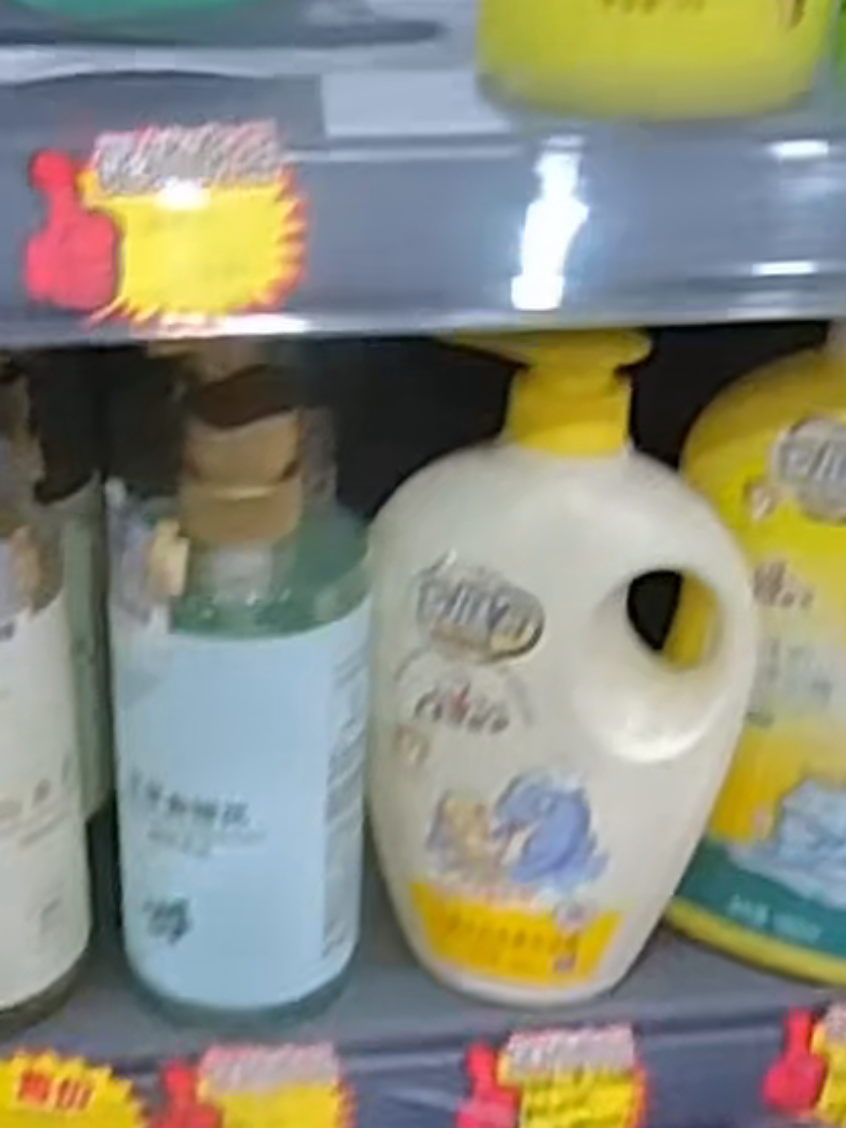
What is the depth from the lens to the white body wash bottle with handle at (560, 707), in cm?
48.2
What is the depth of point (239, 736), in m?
0.452
